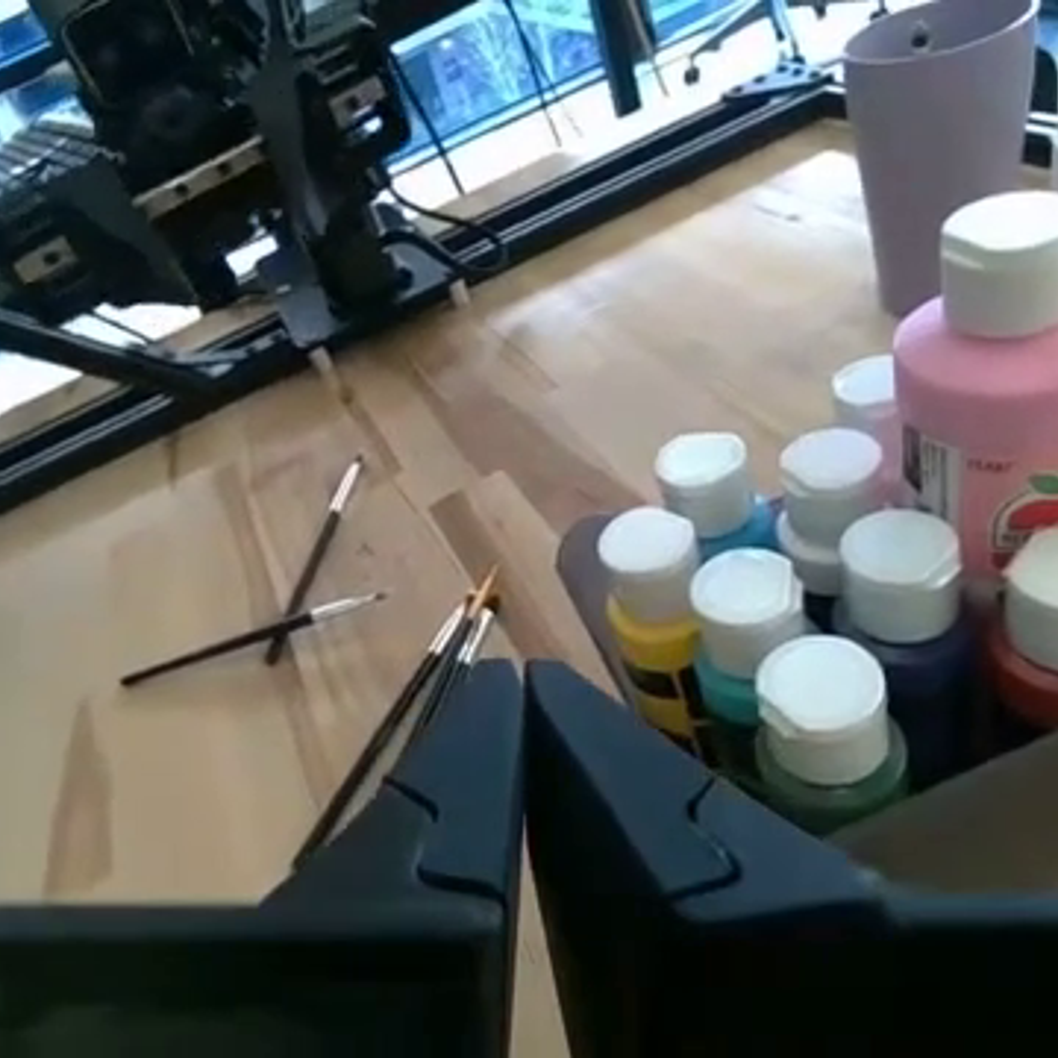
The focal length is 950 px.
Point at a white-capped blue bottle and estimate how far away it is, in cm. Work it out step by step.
Location: (700, 468)
Endpoints: (675, 514), (750, 481)
Size in the image = √((750 - 675)² + (514 - 481)²) = 82 px
Real size ≈ 2.4 cm
Distance = focal length · real size / size in the image = 950 · 2.4 / 82 = 27.8 cm
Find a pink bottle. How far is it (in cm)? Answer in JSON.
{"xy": [1015, 351], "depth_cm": 21.4}
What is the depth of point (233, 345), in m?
0.700
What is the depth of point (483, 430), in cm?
53.5
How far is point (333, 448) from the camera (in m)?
0.575
